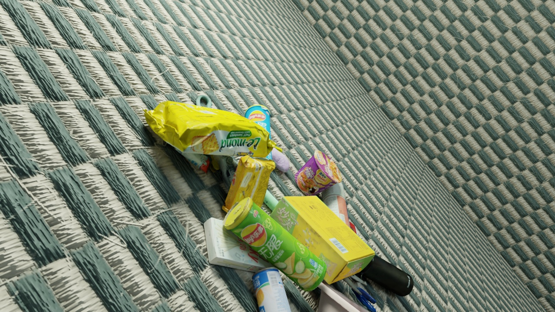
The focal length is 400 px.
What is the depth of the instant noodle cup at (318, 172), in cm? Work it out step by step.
Edge pixels: (333, 160), (303, 193)
True size across the view ≈ 12.5 cm
Size in pixels = √((333 - 303)² + (193 - 160)²) = 45 px
Depth = focal length · true size / size in pixels = 400 · 12.5 / 45 = 111.1 cm
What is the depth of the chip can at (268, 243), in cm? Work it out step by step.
Edge pixels: (231, 207), (319, 284)
True size across the view ≈ 22.4 cm
Size in pixels = √((319 - 231)² + (284 - 207)²) = 117 px
Depth = focal length · true size / size in pixels = 400 · 22.4 / 117 = 76.6 cm
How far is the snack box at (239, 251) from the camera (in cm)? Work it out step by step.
Edge pixels: (204, 222), (257, 271)
True size across the view ≈ 13.8 cm
Size in pixels = √((257 - 204)² + (271 - 222)²) = 72 px
Depth = focal length · true size / size in pixels = 400 · 13.8 / 72 = 76.7 cm
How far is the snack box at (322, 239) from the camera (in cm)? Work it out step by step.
Edge pixels: (282, 197), (358, 272)
True size across the view ≈ 24.5 cm
Size in pixels = √((358 - 282)² + (272 - 197)²) = 107 px
Depth = focal length · true size / size in pixels = 400 · 24.5 / 107 = 91.6 cm
